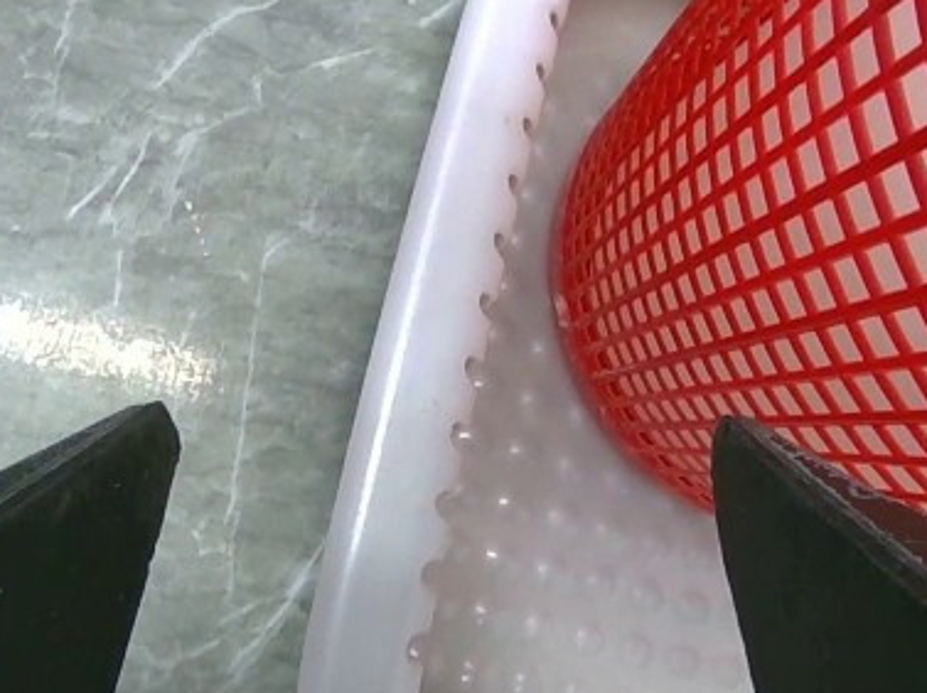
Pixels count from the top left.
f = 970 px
The side of the image the white tub at (431,362) must move toward to reach the red basket at (852,215) is the right.
Along the image's vertical axis, the red basket at (852,215) is displaced from the white tub at (431,362) in this direction: up.
